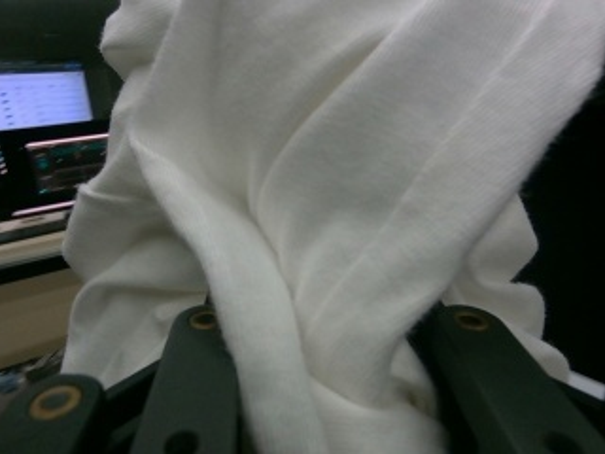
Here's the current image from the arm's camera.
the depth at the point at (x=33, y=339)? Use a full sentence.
The z-distance from the camera to the point at (x=33, y=339) is 1.101 m.
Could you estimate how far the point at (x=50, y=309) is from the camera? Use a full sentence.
The point at (x=50, y=309) has a depth from the camera of 1.108 m.
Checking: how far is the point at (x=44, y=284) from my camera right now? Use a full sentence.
By my estimate, the point at (x=44, y=284) is 1.088 m from the camera.
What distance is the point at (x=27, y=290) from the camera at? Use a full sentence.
The estimated depth of the point at (x=27, y=290) from the camera is 1.070 m.
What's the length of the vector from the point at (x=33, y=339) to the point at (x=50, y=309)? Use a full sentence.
The point at (x=50, y=309) lies at a distance from the point at (x=33, y=339) of about 0.096 m.
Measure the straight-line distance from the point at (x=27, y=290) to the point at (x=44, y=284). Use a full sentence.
The real-world distance between the point at (x=27, y=290) and the point at (x=44, y=284) is approximately 0.043 m.
